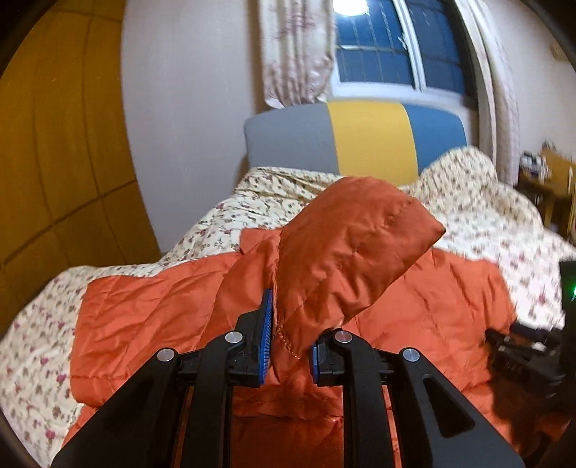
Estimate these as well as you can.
I want to know how far the orange quilted puffer jacket seen at (432, 298) is from the flowered bedspread seen at (251, 201). Give it in millimeters. Number only.
Answer:
682
Give me the depth of the flowered bedspread seen at (251, 201). Give it in millimeters. Number only.
Answer:
786
How far from the camera would you say the orange quilted puffer jacket seen at (432, 298) is? Give it in millimeters. Number only.
Answer:
206
What's the depth to the surface at (335, 324)? Give it in millimeters. Number only.
Answer:
82
